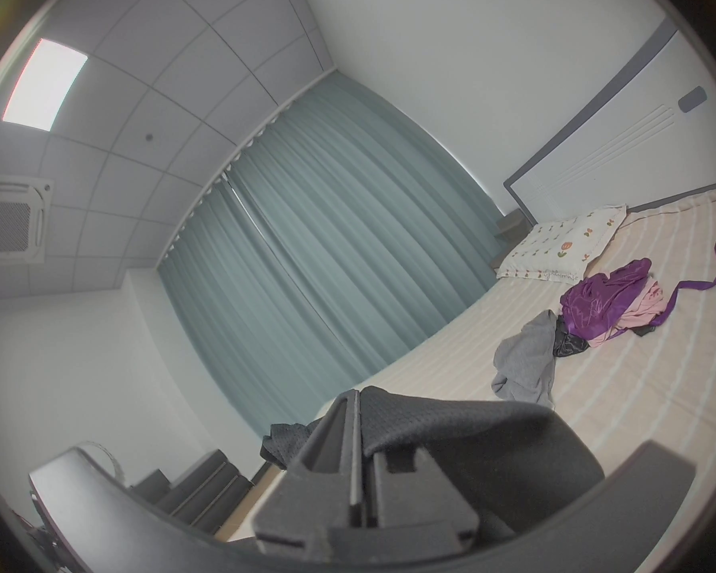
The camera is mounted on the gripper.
Q: I'm wondering how far the spot at (274, 165) is from the spot at (458, 385). (Unit: inches)
A: 86.0 in
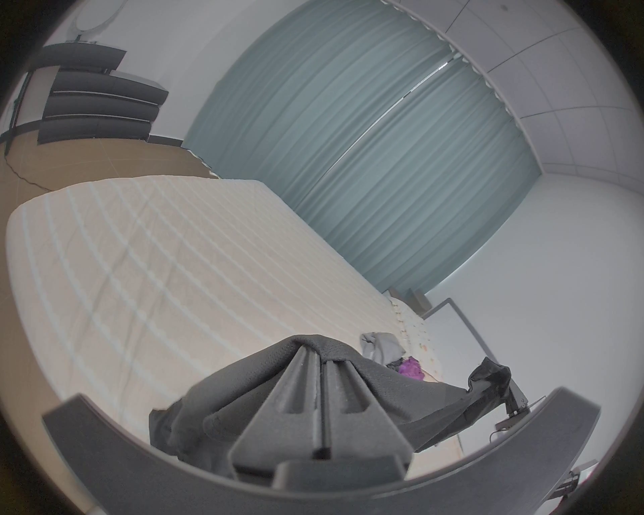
Q: I'm wondering how far the spot at (414, 224) is from the spot at (463, 195). (Unit: inches)
A: 23.7 in
